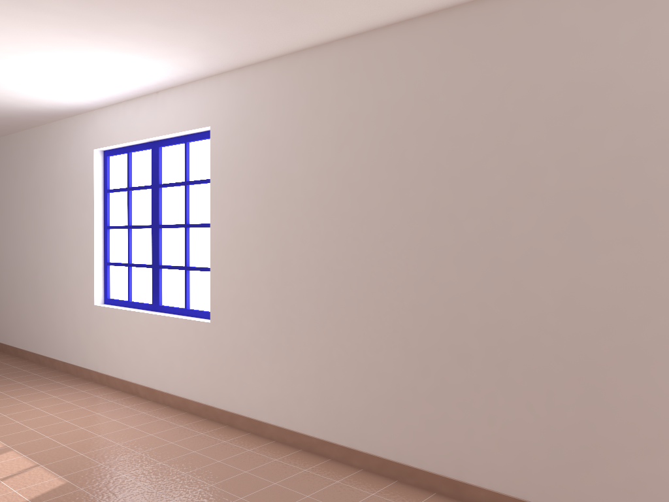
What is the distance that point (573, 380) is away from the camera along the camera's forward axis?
2.57 meters

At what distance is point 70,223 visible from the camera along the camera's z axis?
18.5 feet

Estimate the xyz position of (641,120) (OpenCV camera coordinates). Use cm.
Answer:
(126, -54, 239)

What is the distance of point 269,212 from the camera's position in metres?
3.82

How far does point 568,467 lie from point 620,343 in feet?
2.02

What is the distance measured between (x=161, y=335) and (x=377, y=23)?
2.93m

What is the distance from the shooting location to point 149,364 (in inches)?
188

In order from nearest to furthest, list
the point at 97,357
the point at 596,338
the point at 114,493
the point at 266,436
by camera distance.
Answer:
the point at 596,338 < the point at 114,493 < the point at 266,436 < the point at 97,357

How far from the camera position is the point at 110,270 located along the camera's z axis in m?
5.40

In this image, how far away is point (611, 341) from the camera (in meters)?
2.47

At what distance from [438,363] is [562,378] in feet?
2.09

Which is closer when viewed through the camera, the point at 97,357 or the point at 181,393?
the point at 181,393

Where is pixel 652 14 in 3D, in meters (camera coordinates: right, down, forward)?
(1.29, -0.96, 2.35)

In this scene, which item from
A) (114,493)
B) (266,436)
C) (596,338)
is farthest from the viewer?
(266,436)

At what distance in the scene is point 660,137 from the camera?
2.34m

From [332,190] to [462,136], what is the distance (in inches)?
34.8

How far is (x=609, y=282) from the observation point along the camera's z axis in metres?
2.47

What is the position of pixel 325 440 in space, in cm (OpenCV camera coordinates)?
(-6, 115, 353)

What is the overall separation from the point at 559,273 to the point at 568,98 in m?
0.78

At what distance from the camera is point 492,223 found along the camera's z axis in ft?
9.23

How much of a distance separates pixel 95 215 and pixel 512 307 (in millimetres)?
4051

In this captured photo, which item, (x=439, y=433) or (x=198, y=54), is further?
(x=198, y=54)

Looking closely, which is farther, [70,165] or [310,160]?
[70,165]
